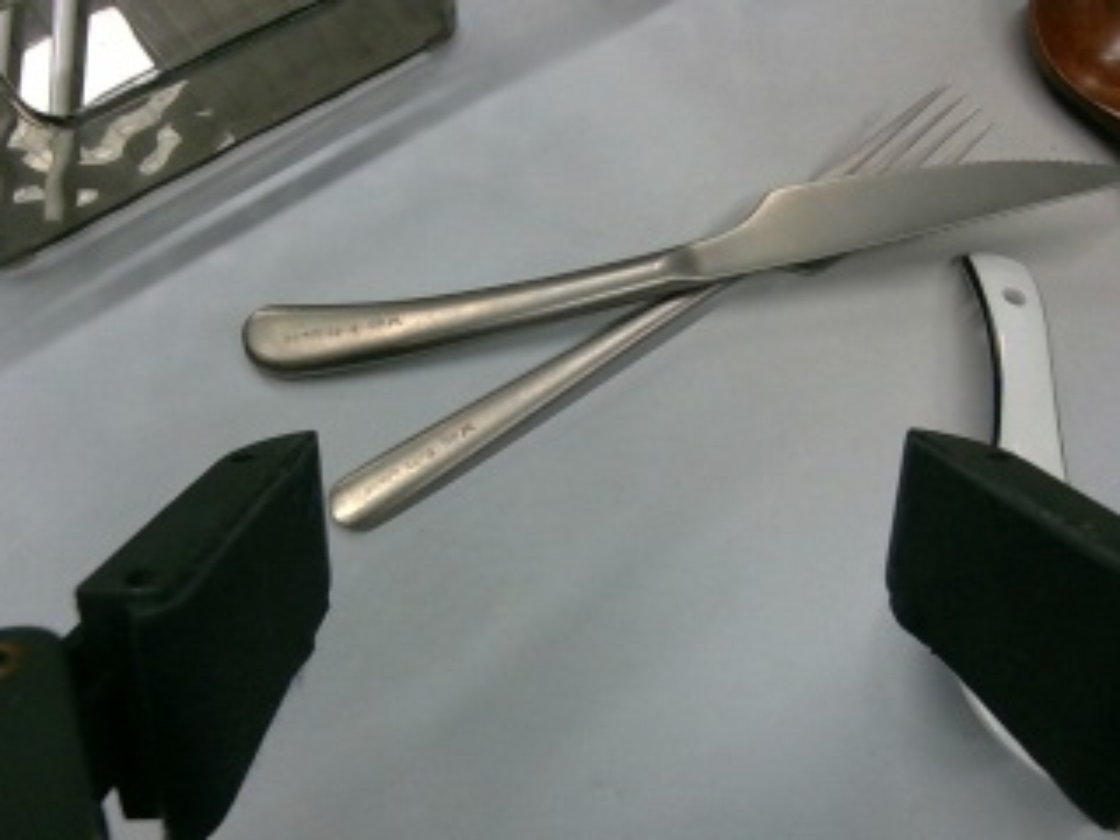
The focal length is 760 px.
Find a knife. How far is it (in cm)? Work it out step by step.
Pixel: (820, 218)
Edge pixels: (246, 352), (1072, 162)
Size in pixels = sqrt((1072 - 246)^2 + (352 - 162)^2) = 848 px
Physical size: about 21.7 cm
Distance = focal length * physical size / size in pixels = 760 * 21.7 / 848 = 19.4 cm
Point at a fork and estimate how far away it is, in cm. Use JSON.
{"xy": [393, 481], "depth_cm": 17.9}
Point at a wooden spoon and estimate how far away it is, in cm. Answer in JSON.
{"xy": [1104, 40], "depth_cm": 22.0}
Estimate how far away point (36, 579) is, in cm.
16.8
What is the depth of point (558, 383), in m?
0.190
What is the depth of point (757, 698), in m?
0.166
